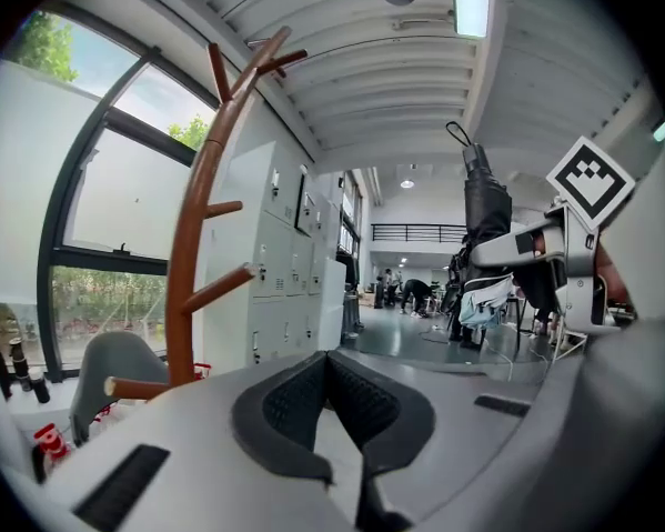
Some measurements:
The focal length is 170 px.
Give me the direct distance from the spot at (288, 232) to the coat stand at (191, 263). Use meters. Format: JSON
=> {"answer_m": 0.89}
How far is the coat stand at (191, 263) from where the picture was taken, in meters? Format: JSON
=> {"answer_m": 0.14}
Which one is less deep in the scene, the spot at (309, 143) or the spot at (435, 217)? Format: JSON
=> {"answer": "spot at (309, 143)"}
